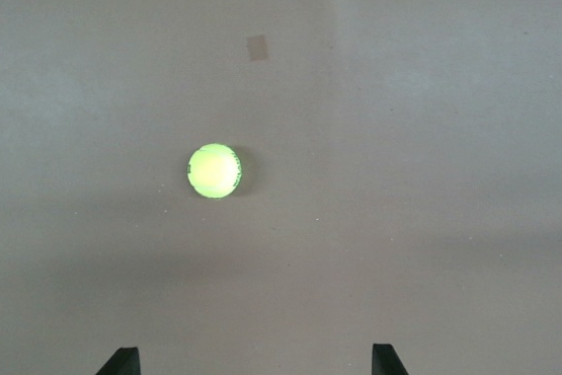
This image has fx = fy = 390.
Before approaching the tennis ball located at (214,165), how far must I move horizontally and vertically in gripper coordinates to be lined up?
3.0 in left and 3.3 in up
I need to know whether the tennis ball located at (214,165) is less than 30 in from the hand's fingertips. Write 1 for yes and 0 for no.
1
